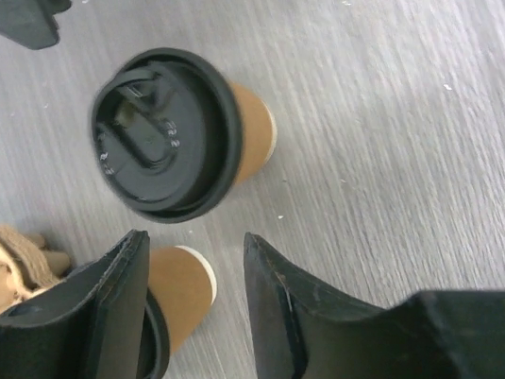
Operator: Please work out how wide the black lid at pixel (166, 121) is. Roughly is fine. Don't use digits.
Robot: Eight centimetres.
